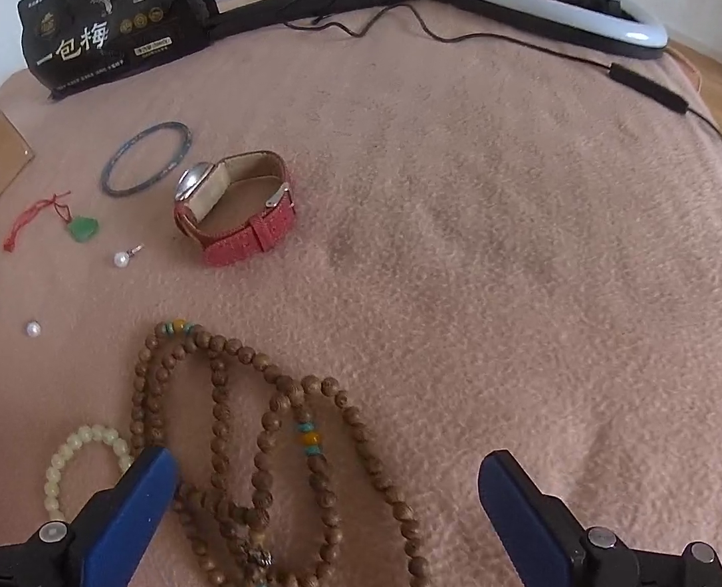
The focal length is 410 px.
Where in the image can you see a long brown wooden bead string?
(266,465)

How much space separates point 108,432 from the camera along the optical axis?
142 mm

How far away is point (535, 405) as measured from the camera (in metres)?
0.136

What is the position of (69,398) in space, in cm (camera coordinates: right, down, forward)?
(-14.0, 4.8, 15.6)

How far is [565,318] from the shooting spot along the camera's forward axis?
15.1 centimetres

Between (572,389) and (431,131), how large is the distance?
153 mm

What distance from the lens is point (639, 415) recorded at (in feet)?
0.418

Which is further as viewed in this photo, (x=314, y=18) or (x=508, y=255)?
(x=314, y=18)

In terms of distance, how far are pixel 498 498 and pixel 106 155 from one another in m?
0.322

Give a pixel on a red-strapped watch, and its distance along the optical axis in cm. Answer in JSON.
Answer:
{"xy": [240, 205], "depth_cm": 20.1}

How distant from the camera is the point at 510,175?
0.192 metres

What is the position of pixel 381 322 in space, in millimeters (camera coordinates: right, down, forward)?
(8, 11, 158)

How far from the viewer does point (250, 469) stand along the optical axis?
13.5cm

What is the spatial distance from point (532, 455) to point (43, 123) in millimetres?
525

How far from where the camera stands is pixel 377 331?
6.16 inches

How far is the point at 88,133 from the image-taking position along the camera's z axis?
28.4 centimetres

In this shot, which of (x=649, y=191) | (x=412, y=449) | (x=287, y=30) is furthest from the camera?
(x=287, y=30)

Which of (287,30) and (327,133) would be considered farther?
(287,30)

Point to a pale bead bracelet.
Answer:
[80,465]

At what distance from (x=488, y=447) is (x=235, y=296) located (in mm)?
120
